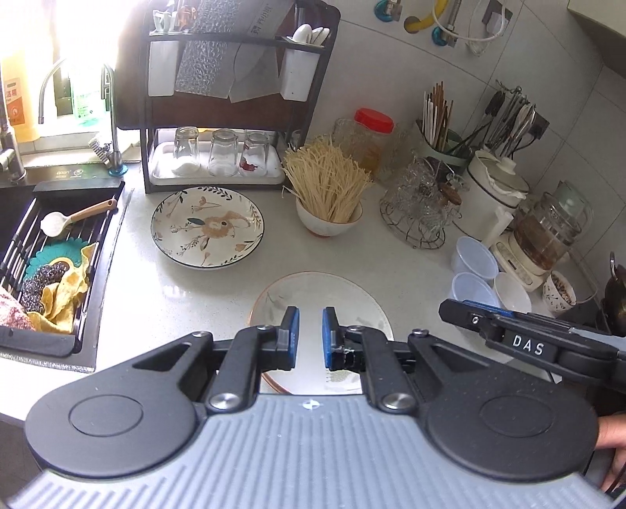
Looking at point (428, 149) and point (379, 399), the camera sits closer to point (379, 399).
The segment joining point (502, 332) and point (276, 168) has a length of 54.1 centimeters.
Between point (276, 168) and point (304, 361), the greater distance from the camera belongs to point (276, 168).
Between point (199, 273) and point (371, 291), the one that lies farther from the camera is point (371, 291).
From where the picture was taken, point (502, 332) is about 15.1 centimeters away.
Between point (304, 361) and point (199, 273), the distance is 19.8 centimeters.
